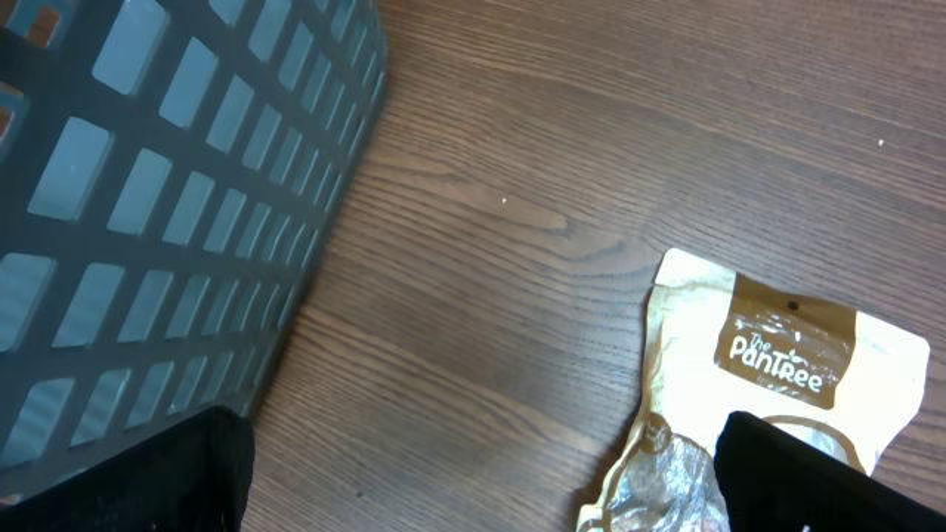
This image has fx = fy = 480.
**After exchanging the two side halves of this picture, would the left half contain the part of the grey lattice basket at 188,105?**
no

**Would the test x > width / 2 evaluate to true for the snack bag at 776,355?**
yes

